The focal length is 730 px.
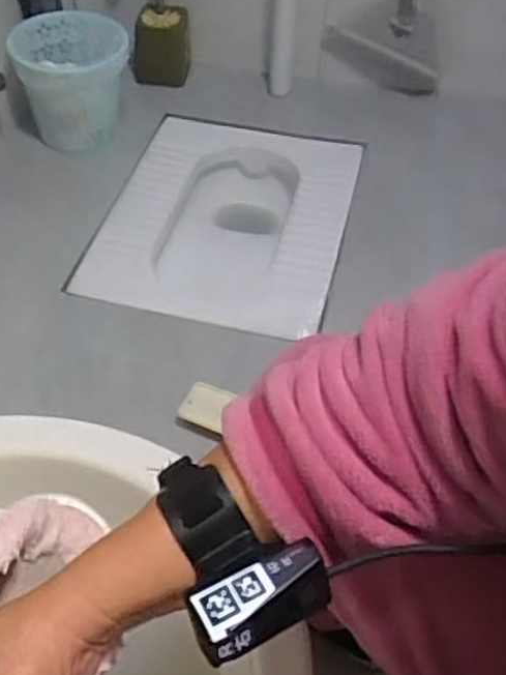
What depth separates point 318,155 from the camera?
148.1cm

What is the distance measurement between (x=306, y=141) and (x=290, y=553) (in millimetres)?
1256

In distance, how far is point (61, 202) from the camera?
1.421 meters

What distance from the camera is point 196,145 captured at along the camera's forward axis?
4.881 feet

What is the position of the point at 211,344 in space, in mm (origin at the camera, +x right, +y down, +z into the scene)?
(-67, 10, 1160)

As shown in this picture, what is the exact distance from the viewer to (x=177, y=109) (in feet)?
5.049

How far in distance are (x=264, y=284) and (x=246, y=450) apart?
90.9 centimetres

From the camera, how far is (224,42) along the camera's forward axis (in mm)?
1603

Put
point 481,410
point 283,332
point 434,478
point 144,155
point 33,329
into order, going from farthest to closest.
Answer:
point 144,155 > point 283,332 > point 33,329 > point 434,478 > point 481,410

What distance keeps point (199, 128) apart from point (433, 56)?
0.509 m

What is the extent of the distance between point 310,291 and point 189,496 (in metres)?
0.926

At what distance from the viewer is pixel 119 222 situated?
1298mm

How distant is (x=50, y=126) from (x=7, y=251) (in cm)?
27.1

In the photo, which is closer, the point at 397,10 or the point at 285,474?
the point at 285,474

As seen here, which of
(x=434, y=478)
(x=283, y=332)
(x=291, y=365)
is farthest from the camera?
(x=283, y=332)

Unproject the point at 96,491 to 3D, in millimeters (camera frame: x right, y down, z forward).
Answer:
(-164, 160, 760)

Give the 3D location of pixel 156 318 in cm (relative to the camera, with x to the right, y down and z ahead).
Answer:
(-15.8, -3.2, 117.6)

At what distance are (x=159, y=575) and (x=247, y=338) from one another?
796 millimetres

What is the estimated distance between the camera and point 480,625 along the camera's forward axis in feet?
1.522

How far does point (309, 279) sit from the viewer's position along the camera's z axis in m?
1.288

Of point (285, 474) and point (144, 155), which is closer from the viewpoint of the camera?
point (285, 474)

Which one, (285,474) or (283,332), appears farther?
(283,332)

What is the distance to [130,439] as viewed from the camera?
0.761m
